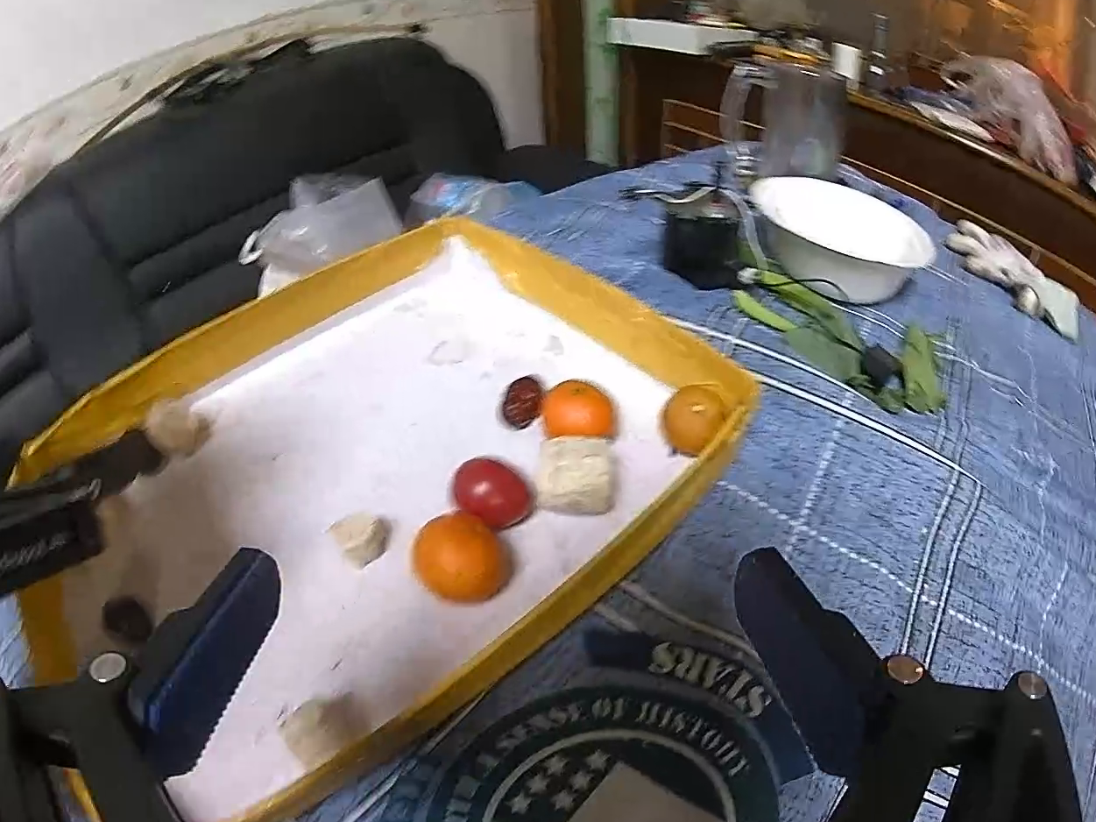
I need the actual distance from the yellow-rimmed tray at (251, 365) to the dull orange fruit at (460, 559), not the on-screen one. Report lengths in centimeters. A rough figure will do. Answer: 19
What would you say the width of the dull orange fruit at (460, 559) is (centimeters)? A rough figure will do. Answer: 4
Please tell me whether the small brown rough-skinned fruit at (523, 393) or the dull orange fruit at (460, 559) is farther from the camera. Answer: small brown rough-skinned fruit
